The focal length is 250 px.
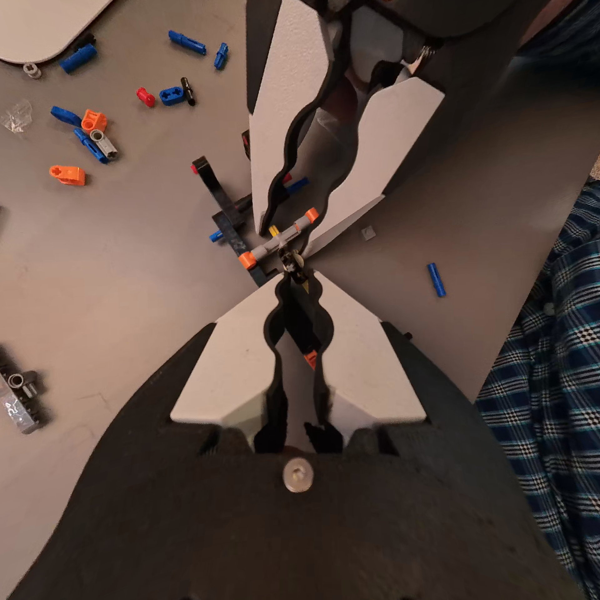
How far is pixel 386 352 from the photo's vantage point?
3.21 inches

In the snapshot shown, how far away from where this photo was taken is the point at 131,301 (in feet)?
0.509

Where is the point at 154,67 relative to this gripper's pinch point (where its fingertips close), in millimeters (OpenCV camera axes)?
(-98, -141, 18)

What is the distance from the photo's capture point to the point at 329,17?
98mm

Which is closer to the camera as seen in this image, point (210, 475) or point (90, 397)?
point (210, 475)

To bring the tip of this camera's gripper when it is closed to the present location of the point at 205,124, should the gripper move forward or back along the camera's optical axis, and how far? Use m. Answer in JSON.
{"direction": "forward", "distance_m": 0.019}

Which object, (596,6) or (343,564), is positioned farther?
(596,6)

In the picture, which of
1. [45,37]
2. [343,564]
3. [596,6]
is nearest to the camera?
[343,564]

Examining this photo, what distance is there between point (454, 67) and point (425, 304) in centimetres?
12.8

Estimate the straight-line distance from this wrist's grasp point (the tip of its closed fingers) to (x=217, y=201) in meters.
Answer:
0.069

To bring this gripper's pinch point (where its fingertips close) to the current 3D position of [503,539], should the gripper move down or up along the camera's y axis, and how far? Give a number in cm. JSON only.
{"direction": "down", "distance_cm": 5.5}

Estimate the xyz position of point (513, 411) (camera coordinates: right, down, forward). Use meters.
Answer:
(0.158, 0.082, 0.185)

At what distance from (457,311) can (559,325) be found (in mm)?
56

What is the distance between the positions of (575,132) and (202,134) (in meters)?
0.292

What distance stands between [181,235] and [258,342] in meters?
0.114

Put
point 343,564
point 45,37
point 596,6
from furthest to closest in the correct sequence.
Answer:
point 45,37, point 596,6, point 343,564

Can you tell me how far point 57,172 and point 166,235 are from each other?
7.1 cm

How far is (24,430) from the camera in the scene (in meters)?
0.136

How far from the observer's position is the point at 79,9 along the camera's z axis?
16.3cm

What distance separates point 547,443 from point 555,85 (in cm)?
27.8

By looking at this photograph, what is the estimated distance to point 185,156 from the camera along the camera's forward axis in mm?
167

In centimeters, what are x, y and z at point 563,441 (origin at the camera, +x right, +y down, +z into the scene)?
(16.9, 9.1, 16.2)

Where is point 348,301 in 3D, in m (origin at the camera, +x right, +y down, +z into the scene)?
(0.021, 0.001, 0.106)

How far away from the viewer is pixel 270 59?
0.102 metres

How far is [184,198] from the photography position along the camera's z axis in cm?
16.4

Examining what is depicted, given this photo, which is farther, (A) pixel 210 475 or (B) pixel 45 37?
(B) pixel 45 37

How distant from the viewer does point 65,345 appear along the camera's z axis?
0.487 feet
